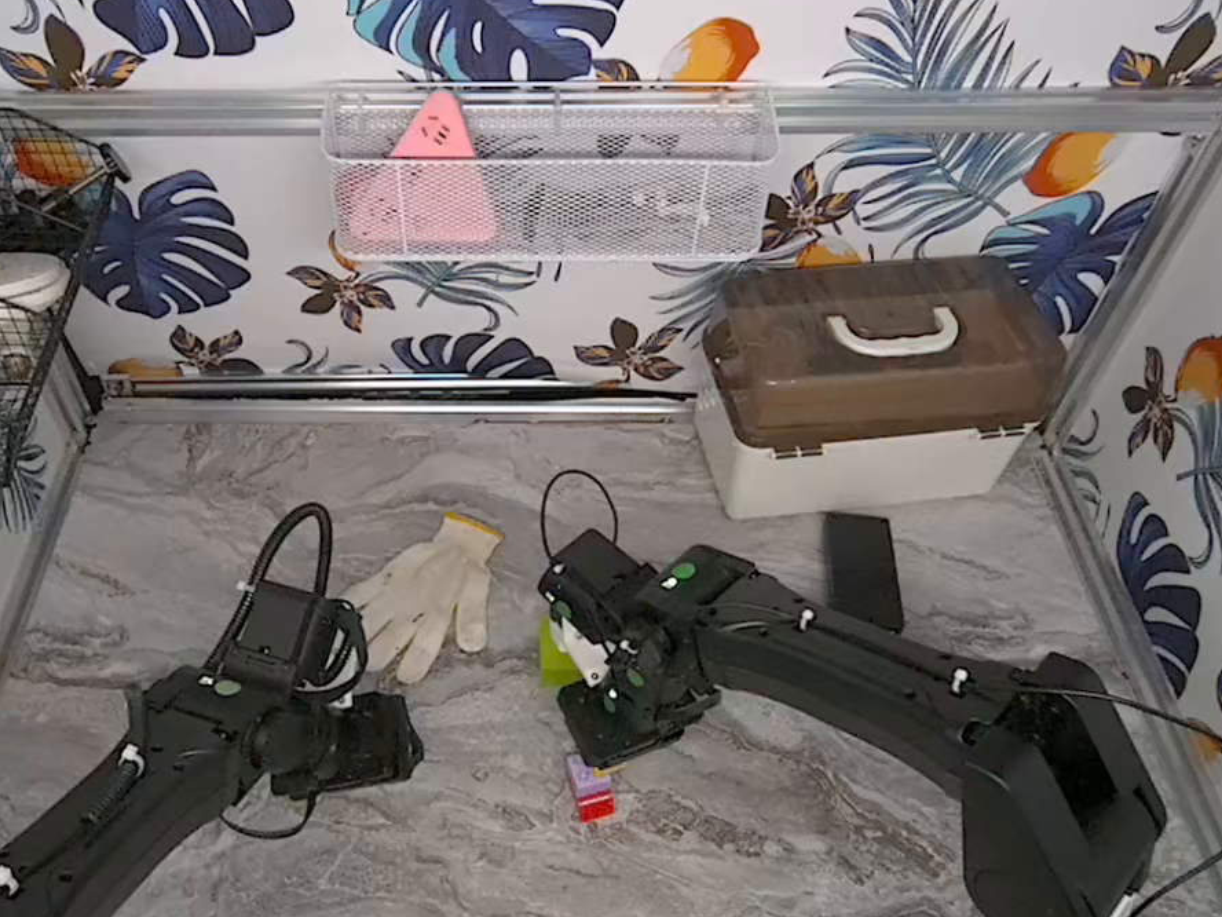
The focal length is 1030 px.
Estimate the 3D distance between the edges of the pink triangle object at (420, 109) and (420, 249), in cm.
11.9
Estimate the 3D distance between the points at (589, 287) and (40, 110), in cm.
58.0
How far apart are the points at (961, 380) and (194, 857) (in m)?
0.842
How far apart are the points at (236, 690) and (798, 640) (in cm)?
34.0
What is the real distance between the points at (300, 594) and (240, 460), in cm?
54.7
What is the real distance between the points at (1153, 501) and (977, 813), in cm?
76.3
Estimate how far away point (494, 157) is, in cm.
102.6
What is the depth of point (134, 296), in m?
1.200
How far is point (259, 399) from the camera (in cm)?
129.6
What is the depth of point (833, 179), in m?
1.033
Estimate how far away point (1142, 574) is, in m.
1.114
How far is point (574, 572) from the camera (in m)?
0.727
